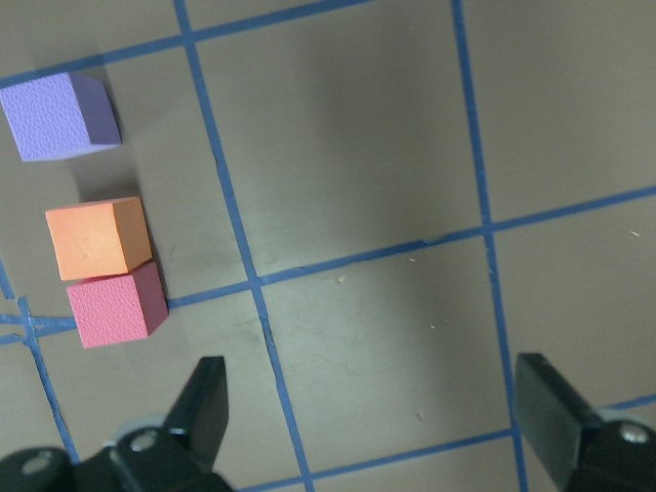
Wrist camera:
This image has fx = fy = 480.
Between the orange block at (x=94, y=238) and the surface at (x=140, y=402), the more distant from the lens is the surface at (x=140, y=402).
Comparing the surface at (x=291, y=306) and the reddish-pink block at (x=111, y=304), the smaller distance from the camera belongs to the reddish-pink block at (x=111, y=304).
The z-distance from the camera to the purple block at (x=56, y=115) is 0.37 metres.
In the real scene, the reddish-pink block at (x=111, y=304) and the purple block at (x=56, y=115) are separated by 0.16 metres, point to point.
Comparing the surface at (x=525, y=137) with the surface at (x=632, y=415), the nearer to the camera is the surface at (x=525, y=137).
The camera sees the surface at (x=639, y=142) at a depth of 0.46 metres.
